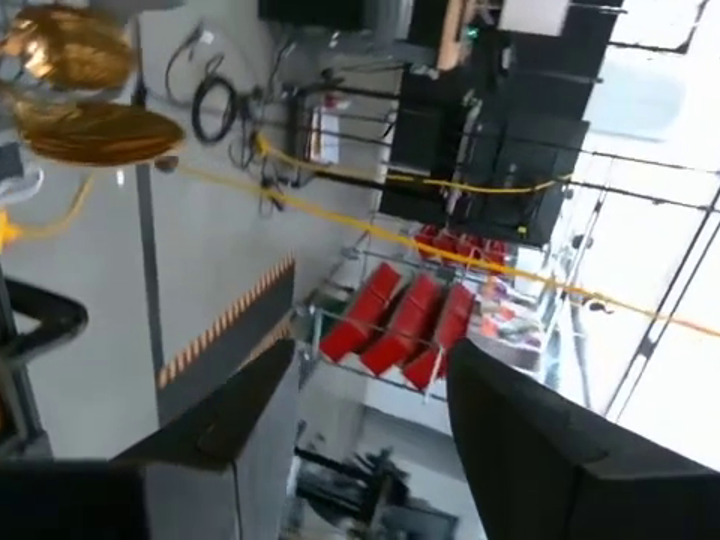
Operator: Depth to pixel (x=662, y=402), please. I need it in meters. A rough figure will do.
Robot: About 3.8 m
Operator: how far away is pixel (x=144, y=275) from the camera in this shot
I need it in meters. A rough figure will do.
Robot: About 1.8 m
Operator: How far does pixel (x=416, y=156) sit from pixel (x=278, y=108) in meters? A rough figure will do.
Robot: About 0.8 m
Operator: I'm trying to figure out if pixel (x=305, y=294) or pixel (x=278, y=108) is closer to the camera. Which?
Robot: Pixel (x=278, y=108)
Operator: Estimate the camera's range to pixel (x=416, y=156). I need it in meters. A rough figure will do.
Robot: About 2.7 m
